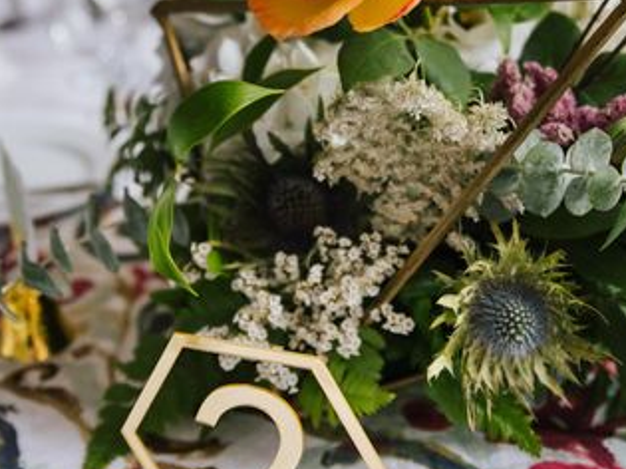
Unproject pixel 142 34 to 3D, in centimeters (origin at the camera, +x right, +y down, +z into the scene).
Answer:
(-20, -23, 130)

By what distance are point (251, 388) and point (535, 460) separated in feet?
0.57

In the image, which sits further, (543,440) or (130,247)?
(130,247)

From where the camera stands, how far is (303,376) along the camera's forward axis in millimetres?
607

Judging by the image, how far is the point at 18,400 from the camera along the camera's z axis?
693 mm

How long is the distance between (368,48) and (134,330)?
0.97 ft

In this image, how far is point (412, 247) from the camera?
1.97 feet

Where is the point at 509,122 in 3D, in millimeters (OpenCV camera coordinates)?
(98, -56, 553)

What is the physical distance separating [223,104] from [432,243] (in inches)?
4.9

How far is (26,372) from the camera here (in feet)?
2.36

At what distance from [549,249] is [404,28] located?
142 mm

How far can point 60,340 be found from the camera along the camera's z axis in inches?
29.1

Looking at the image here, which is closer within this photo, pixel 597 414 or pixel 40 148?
pixel 597 414

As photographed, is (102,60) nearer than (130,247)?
No

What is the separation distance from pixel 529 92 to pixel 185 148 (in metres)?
0.18

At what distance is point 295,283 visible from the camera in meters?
0.59

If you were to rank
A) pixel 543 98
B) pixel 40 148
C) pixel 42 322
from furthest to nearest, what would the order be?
pixel 40 148 > pixel 42 322 > pixel 543 98

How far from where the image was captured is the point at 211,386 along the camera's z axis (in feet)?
2.10

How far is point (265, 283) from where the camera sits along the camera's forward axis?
59cm

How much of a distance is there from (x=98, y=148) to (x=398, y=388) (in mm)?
507

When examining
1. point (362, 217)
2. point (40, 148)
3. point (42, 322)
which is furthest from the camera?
point (40, 148)

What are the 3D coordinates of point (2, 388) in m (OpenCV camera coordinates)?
(-0.19, 0.10, 0.70)

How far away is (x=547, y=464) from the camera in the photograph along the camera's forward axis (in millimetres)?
619
